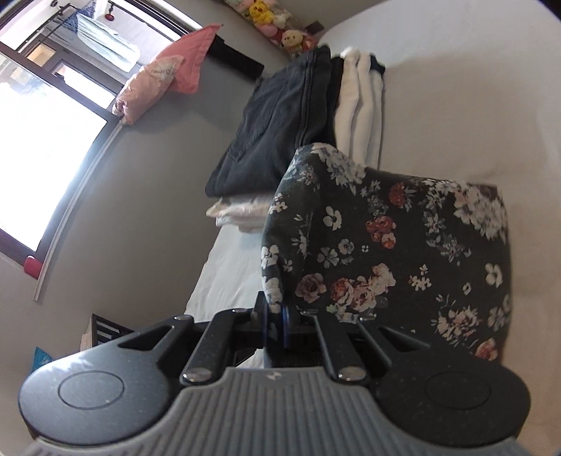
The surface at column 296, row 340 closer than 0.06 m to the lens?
No
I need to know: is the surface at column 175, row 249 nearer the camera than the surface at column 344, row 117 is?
No
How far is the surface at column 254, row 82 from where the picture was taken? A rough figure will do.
Approximately 1.6 m
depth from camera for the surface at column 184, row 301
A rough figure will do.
Approximately 1.3 m
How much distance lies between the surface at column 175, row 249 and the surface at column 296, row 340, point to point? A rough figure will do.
Approximately 1.3 m
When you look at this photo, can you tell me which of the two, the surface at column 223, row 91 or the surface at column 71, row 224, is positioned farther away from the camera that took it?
The surface at column 223, row 91
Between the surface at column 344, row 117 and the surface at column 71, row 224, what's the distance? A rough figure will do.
Approximately 1.2 m
